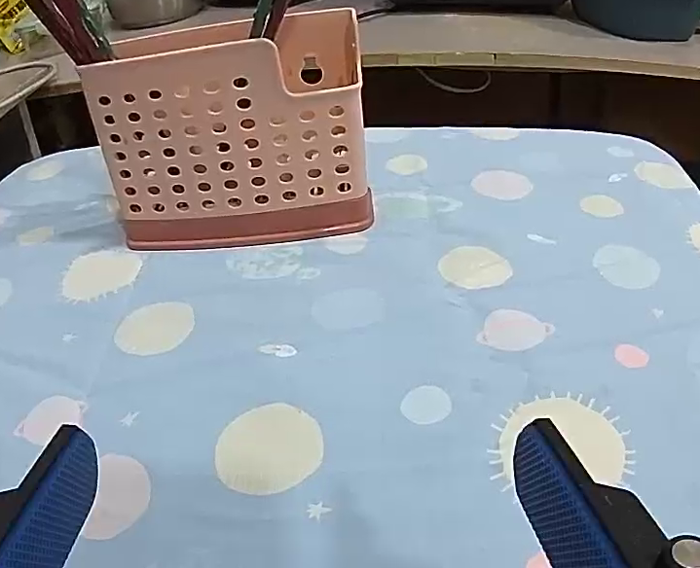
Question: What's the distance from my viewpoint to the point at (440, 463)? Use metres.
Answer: 0.265 metres.

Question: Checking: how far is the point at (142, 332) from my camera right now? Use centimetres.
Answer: 35.0 centimetres.

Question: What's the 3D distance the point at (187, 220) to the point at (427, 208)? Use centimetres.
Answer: 17.5 centimetres.

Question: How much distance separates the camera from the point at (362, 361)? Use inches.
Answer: 12.6 inches.

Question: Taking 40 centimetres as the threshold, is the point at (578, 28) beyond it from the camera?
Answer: Yep.

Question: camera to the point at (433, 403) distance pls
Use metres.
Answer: 0.294 metres.

